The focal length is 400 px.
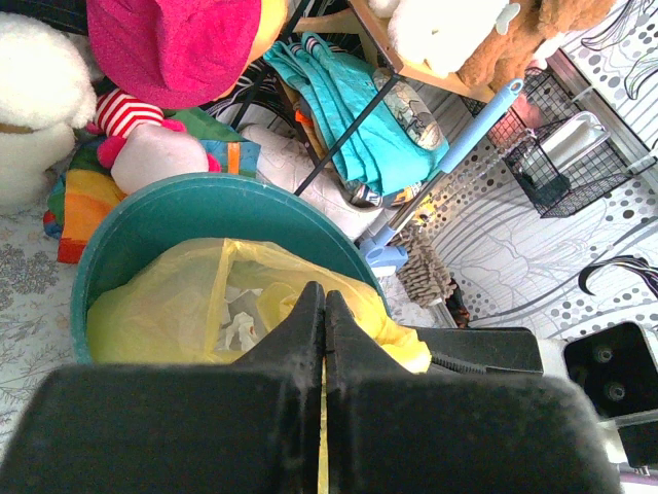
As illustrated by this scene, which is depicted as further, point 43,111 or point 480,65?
point 480,65

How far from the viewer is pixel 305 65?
0.564m

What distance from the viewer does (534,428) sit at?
0.032 meters

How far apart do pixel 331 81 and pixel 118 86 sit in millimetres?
290

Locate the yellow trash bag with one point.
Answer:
(176, 309)

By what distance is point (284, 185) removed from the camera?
0.694 m

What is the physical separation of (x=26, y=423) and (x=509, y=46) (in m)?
0.636

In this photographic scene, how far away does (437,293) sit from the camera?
32.32 inches

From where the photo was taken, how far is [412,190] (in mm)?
612

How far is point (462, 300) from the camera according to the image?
2.964 ft

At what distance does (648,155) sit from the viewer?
64.1cm

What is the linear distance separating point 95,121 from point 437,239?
762 millimetres

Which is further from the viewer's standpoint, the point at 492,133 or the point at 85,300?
the point at 492,133

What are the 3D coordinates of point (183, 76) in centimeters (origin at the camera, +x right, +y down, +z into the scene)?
(-16.6, -20.1, 44.9)

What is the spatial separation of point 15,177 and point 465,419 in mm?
560

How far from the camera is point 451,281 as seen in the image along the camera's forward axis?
0.886 m

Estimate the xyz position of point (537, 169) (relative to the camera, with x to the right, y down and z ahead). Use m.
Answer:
(0.340, -0.137, 0.645)

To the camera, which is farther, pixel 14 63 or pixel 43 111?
pixel 43 111
